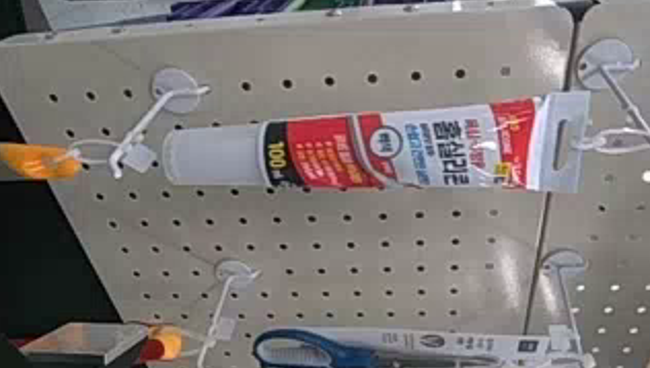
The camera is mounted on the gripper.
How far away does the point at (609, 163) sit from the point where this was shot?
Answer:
Approximately 30.3 centimeters.
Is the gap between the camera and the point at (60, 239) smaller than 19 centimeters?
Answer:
No.
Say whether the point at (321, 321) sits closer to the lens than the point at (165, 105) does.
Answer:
No.
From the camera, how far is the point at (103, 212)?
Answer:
Approximately 39.2 centimeters.
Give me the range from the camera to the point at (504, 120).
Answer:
Approximately 19.7 centimeters.
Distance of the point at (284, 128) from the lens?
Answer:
Approximately 21.9 centimeters.
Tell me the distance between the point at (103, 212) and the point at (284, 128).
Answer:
Approximately 24.4 centimeters.
